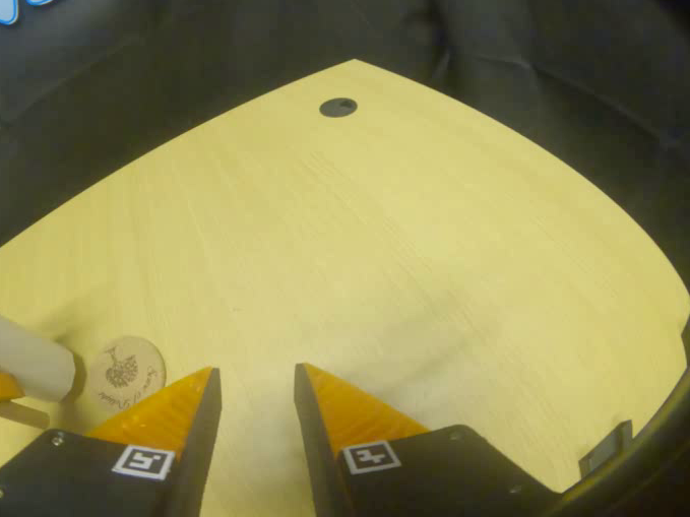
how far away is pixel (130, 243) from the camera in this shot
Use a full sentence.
The estimated depth of pixel (130, 243) from the camera is 33.7 centimeters.
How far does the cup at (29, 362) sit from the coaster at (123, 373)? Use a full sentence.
The coaster at (123, 373) and the cup at (29, 362) are 9.2 centimeters apart.
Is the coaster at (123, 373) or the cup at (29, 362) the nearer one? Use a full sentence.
Looking at the coaster at (123, 373) and the cup at (29, 362), the camera sits closer to the cup.
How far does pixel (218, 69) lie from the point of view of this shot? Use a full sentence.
The camera depth at pixel (218, 69) is 43.8 centimeters.
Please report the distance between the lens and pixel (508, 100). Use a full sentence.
The camera sees pixel (508, 100) at a depth of 50.6 centimeters.
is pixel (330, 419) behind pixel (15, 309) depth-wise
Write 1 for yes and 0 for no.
0
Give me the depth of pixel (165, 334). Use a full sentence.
Pixel (165, 334) is at a depth of 26.3 centimeters.
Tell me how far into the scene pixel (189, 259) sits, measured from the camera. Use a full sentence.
In camera coordinates, pixel (189, 259) has a depth of 31.2 centimeters.
